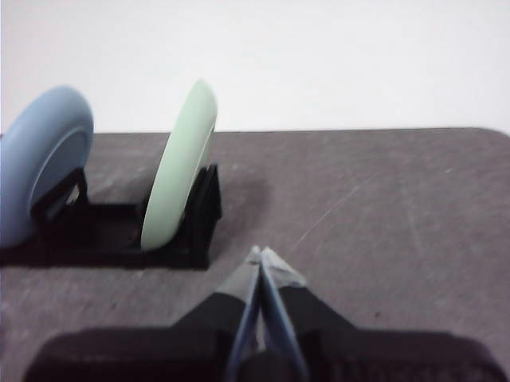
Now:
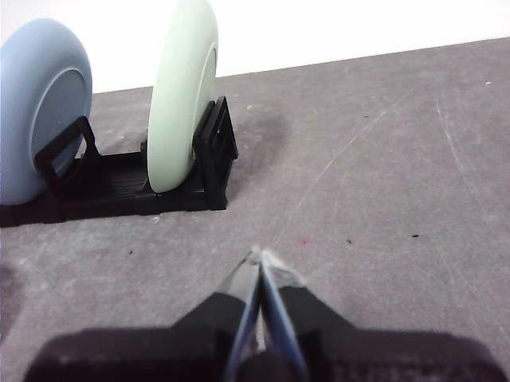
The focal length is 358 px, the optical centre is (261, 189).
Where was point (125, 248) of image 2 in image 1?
[108, 302]
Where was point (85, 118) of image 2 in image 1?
[81, 168]
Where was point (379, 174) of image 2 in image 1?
[349, 249]
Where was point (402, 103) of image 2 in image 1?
[373, 181]
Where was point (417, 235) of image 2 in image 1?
[378, 314]
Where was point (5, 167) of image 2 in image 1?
[5, 216]
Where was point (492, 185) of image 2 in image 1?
[445, 271]
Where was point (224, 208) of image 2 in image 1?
[206, 269]
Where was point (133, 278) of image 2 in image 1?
hidden
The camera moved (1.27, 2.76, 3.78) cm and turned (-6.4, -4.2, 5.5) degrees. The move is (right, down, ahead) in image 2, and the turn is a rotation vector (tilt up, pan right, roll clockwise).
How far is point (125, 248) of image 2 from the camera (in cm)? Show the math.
In image 1: (108, 302)
Lens distortion: small
Without the rotation = (108, 302) rotated by (6.4, 4.2, -5.5) degrees = (151, 269)
Disparity in x = 151 - 125 = 26 px
Pixels from centre = 151 - 261 = -110 px
Depth = (focal length × move right - pixels from centre × move ahead) / disparity = (358 × 1.27 - (-110) × 3.78) / 26 = (454.66 - (-415.8)) / 26 = 870.46 / 26 = 33.5 cm
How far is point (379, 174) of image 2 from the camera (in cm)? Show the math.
In image 1: (349, 249)
Lens distortion: small
Without the rotation = (349, 249) rotated by (6.4, 4.2, -5.5) degrees = (380, 199)
Disparity in y = 199 - 174 = 25 px
Pixels from centre = 199 - 189 = 10 px
Depth = (focal length × move down - pixels from centre × move ahead) / disparity = (358 × 2.76 - 10 × 3.78) / 25 = (988.08 - 37.8) / 25 = 950.28 / 25 = 38.0 cm
